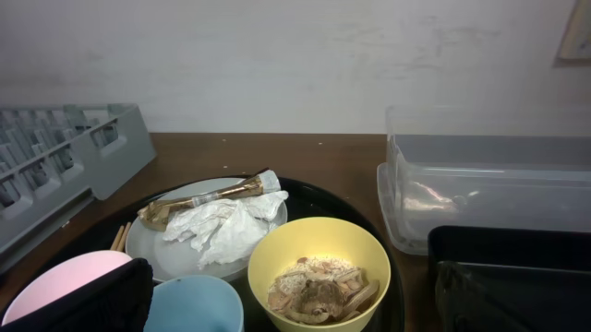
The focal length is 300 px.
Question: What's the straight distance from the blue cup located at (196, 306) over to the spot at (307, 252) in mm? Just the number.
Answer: 131

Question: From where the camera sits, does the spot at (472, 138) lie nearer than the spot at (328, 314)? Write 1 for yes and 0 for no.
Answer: 0

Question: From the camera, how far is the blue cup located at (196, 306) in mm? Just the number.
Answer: 210

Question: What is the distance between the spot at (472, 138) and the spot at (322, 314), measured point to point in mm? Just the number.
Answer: 374

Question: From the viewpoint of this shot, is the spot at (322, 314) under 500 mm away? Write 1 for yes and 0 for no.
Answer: 1

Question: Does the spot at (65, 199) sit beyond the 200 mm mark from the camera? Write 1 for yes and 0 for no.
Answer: 1

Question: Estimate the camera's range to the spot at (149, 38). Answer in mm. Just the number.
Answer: 586

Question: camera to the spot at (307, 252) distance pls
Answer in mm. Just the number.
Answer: 311

